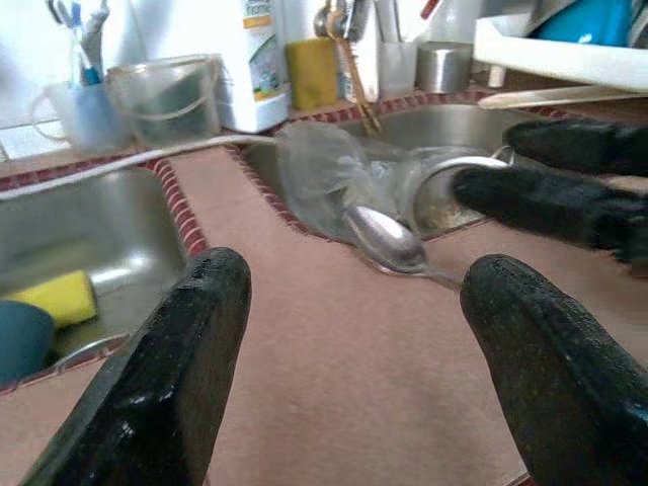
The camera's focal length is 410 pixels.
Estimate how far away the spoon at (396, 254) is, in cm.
25.9
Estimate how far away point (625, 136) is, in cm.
20.1
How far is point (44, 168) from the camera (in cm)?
47.1
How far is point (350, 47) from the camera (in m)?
0.572
